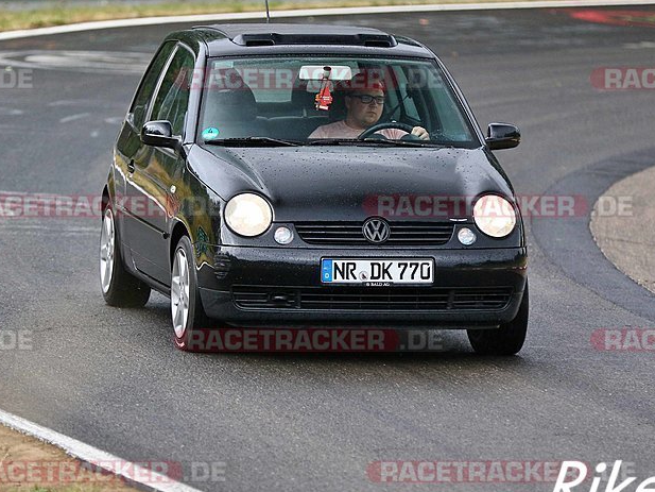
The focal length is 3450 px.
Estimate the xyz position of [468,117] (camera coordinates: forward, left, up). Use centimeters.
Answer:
(1927, -79, 72)

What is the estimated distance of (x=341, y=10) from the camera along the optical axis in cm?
5968

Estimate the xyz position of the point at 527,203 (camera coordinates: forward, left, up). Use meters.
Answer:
(31.29, -1.81, 0.38)

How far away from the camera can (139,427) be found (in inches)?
572

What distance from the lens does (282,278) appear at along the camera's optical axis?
16.7 metres

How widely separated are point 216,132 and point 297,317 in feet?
6.74

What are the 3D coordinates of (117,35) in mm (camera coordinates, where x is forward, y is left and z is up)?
(54286, 3307, 3307)

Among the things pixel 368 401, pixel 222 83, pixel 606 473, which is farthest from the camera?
pixel 222 83

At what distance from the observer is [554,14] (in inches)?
2407

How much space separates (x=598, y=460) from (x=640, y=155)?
23.5 metres

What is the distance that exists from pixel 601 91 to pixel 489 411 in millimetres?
31608

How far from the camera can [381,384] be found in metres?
16.3

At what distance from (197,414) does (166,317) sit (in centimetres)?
547

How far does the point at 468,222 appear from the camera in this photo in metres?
17.0

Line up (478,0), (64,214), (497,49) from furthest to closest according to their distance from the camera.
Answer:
1. (478,0)
2. (497,49)
3. (64,214)

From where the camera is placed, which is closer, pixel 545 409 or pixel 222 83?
pixel 545 409

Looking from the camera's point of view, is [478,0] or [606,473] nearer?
[606,473]

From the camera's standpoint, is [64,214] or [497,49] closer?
[64,214]

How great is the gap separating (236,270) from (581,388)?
177cm

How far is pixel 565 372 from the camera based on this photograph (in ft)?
56.7

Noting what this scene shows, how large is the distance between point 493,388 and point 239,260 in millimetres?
1432

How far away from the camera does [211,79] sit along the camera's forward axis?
1912cm

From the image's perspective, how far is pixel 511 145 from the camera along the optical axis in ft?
62.4
